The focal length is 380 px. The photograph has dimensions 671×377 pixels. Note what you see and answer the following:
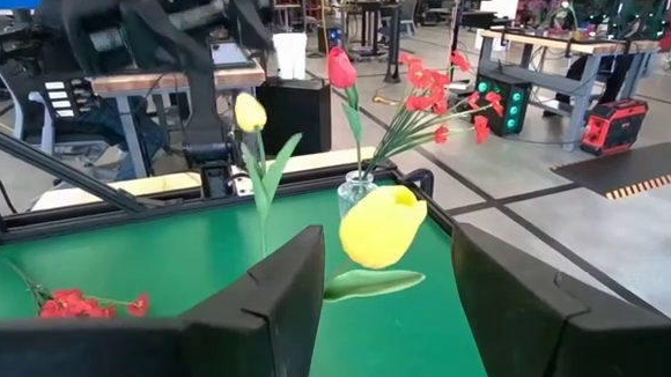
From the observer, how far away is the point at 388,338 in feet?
1.501

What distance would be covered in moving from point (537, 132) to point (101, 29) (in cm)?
387.1

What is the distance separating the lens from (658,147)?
3197mm

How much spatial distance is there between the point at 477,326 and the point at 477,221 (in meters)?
2.327

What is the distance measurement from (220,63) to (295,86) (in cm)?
80.1

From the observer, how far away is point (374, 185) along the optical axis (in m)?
0.612

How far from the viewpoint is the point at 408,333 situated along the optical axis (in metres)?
0.462

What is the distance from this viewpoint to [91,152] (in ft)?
6.752

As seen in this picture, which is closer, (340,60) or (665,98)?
(340,60)

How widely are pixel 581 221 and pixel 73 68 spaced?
9.640 feet

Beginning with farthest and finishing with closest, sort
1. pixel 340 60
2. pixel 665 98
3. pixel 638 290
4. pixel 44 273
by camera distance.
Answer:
pixel 665 98
pixel 638 290
pixel 44 273
pixel 340 60

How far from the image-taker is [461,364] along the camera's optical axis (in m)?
0.422

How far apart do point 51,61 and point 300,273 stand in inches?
92.90

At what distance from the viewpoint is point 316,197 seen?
2.518 ft

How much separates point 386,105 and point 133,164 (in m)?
2.824

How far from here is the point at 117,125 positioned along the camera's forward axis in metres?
2.027

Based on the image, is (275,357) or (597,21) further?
(597,21)

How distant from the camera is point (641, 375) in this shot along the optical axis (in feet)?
0.150

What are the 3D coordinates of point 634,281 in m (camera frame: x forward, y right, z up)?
(1.795, 1.472, -0.458)

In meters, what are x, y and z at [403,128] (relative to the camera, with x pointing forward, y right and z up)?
(0.540, 0.098, 0.086)

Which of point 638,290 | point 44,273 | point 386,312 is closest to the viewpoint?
point 386,312

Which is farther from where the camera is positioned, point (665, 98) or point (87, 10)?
point (665, 98)

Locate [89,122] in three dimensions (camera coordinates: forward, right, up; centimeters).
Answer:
(196.9, -127.5, 34.6)
